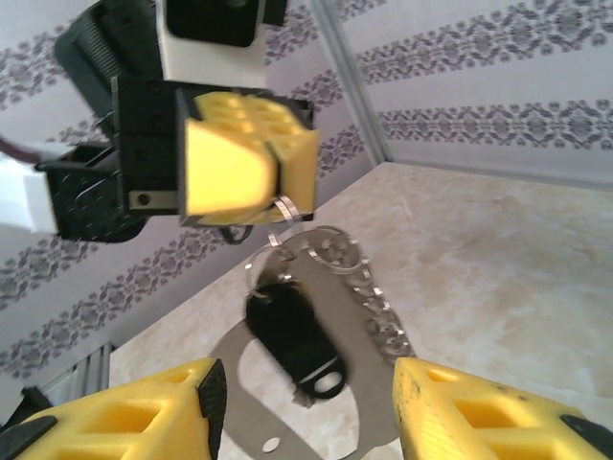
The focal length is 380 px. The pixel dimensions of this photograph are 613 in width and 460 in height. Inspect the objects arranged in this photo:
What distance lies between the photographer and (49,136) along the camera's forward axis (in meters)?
0.633

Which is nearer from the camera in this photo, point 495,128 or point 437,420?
point 437,420

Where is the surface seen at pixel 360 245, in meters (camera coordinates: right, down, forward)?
(0.090, 0.020, 0.632)

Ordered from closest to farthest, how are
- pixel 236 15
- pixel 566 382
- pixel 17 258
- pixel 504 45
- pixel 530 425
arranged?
1. pixel 530 425
2. pixel 236 15
3. pixel 566 382
4. pixel 504 45
5. pixel 17 258

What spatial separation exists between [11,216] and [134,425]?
10.31 inches

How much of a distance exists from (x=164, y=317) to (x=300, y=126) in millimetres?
680

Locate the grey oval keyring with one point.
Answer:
[350,331]

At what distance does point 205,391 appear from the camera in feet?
0.258

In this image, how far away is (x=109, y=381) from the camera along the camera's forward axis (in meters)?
0.634

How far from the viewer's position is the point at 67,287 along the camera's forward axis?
70.0cm

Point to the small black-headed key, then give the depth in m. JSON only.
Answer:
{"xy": [292, 331], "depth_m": 0.130}

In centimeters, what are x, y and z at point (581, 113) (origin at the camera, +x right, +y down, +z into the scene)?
(35.7, -15.6, 48.4)

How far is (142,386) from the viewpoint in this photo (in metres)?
0.074

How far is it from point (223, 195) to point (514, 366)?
0.338 m

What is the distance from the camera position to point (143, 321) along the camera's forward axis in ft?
2.541

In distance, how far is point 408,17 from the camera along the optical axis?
24.66 inches

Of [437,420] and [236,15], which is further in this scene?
[236,15]

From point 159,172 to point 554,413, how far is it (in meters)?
0.175

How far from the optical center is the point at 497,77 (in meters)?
0.553
